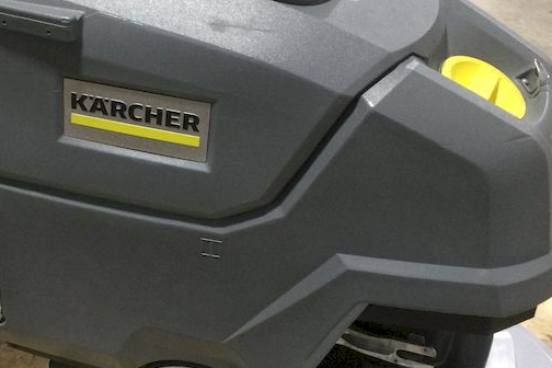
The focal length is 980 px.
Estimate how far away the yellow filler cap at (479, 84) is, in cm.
123.1
